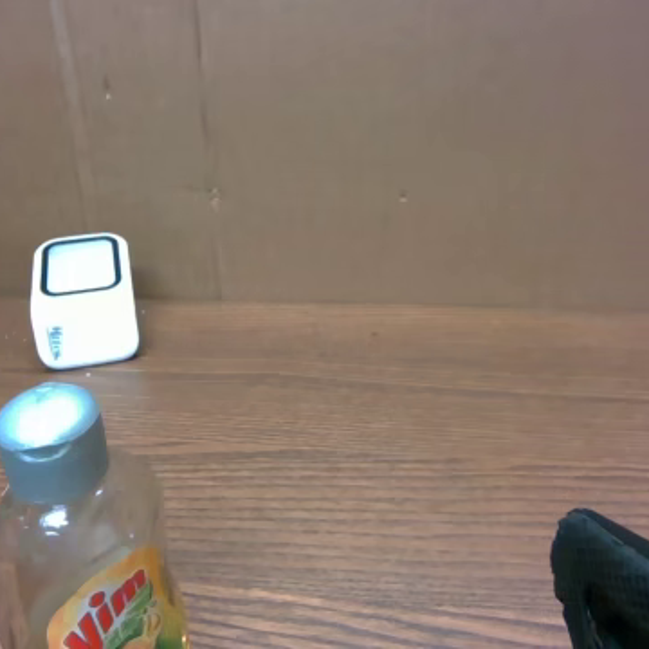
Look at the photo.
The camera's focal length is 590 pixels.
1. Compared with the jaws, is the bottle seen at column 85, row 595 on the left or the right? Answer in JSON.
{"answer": "left"}
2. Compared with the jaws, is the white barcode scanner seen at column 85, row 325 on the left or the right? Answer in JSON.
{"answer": "left"}
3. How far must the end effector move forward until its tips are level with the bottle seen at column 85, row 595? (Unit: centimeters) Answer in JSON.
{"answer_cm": 5.5}
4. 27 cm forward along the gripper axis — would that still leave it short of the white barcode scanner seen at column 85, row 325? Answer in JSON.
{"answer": true}
